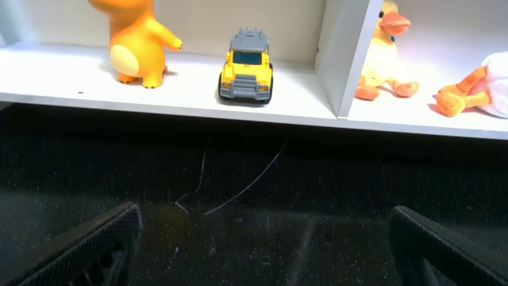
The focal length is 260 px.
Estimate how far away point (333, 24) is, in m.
0.332
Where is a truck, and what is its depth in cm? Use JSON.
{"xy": [246, 79], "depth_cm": 28.0}
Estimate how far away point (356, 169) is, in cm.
36.6
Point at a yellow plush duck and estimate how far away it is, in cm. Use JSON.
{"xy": [379, 71], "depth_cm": 33.2}
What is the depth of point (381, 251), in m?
0.259
